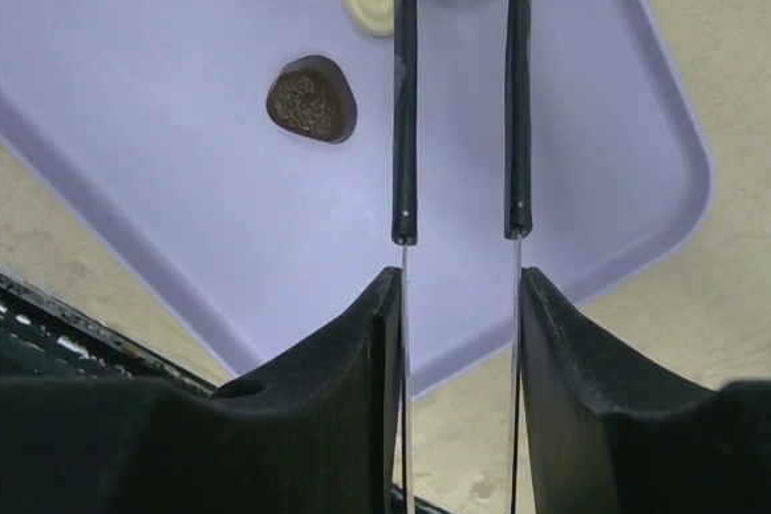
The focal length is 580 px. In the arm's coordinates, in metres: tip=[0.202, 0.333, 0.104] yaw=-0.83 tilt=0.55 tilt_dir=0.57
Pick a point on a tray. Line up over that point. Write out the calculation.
Tray: at (112, 57)
Spot straight below the gripper: (440, 179)
Offset right in the image ≈ -0.116 m
Offset up in the image ≈ 0.049 m
Image right, in the arm's axes = (cos(yaw), sin(yaw)) = (cos(-0.83), sin(-0.83)) = (0.675, -0.738)
Image up, in the arm's axes = (-sin(yaw), cos(yaw)) = (0.738, 0.675)
Move = offset right * image right + offset up * image up = -0.116 * (0.675, -0.738) + 0.049 * (0.738, 0.675) = (-0.042, 0.119) m
Goal = tip + move = (0.202, 0.333) + (-0.042, 0.119) = (0.160, 0.452) m
Length of the move = sqrt((-0.042)^2 + 0.119^2) = 0.126 m
Lined up already (within 0.02 m)? 0.126 >= 0.02, so no
